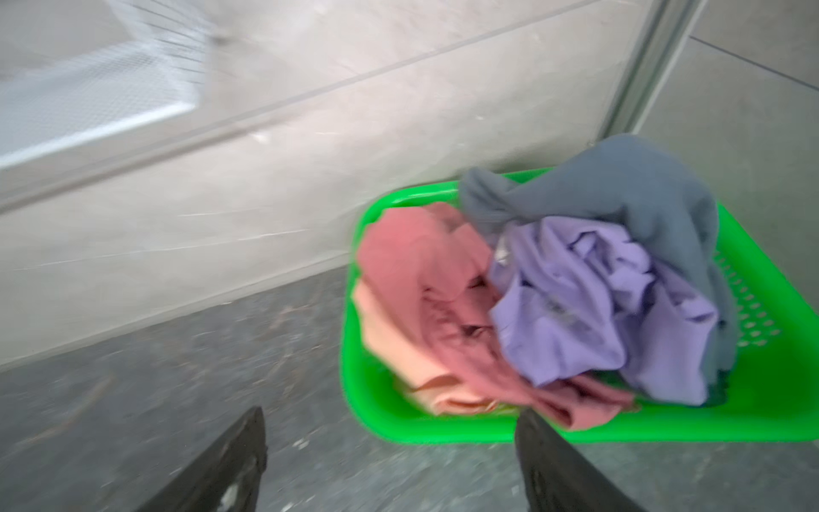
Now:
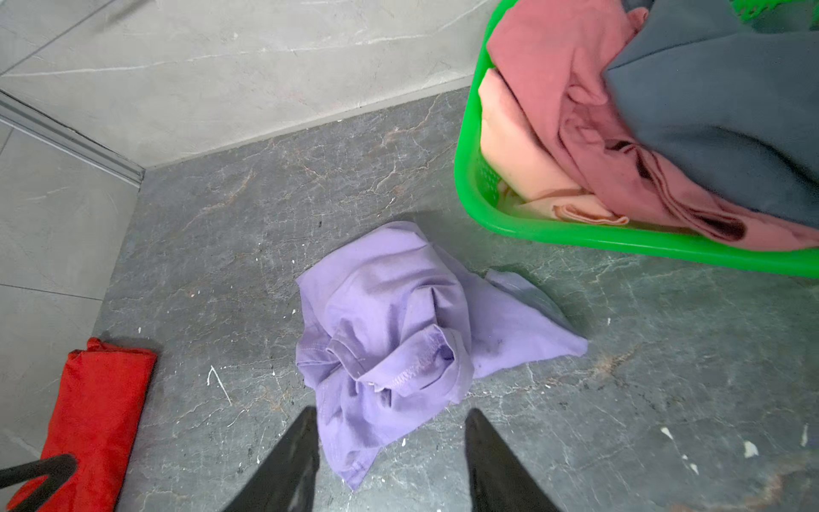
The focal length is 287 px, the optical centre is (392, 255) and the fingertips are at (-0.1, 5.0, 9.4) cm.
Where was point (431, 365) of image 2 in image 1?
out of view
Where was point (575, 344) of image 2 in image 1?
out of view
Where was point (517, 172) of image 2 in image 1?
[400, 362]
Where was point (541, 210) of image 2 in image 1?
[427, 405]
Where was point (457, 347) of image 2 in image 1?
out of view
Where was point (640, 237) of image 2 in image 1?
[513, 424]
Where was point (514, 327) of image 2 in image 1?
out of view
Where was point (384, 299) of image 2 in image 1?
out of view
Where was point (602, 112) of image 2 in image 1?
[454, 303]
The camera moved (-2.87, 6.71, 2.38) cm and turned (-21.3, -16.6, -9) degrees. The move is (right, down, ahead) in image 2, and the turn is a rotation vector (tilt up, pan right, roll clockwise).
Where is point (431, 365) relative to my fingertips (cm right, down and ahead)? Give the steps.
Same point in image 1: out of view, so can't triangulate
Estimated depth: about 22.2 cm
Right of the camera: about 3.0 cm
Down from the camera: about 7.9 cm
From the fingertips = (right, down, depth) - fingertips = (3.0, 7.9, 22.2) - (-0.1, 5.0, 9.4) = (3.1, 2.9, 12.8) cm
Between the fingers? no
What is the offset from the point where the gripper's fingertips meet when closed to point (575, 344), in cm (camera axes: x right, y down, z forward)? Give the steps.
Same point in image 1: out of view, so can't triangulate
Estimated depth: about 25.1 cm
Right of the camera: about 16.1 cm
Down from the camera: about 7.3 cm
From the fingertips = (right, down, depth) - fingertips = (16.1, 7.3, 25.1) - (-0.1, 5.0, 9.4) = (16.2, 2.3, 15.7) cm
Between the fingers? no
